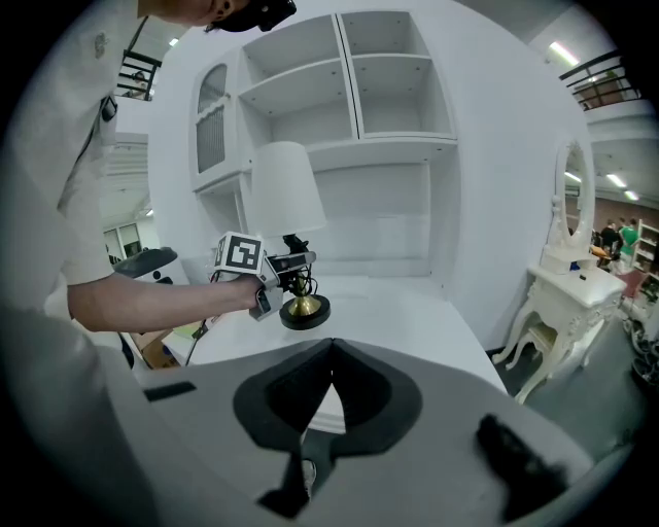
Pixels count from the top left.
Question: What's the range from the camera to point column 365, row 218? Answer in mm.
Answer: Approximately 672 millimeters.

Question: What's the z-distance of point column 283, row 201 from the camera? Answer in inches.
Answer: Somewhere near 10.0 inches.

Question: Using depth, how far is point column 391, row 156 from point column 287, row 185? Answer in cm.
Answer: They're about 44.7 centimeters apart.

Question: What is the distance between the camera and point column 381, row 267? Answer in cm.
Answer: Its depth is about 71.4 centimeters.

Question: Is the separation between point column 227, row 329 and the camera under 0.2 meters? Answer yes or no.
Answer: No.

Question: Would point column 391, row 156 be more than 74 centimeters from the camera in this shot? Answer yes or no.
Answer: No.

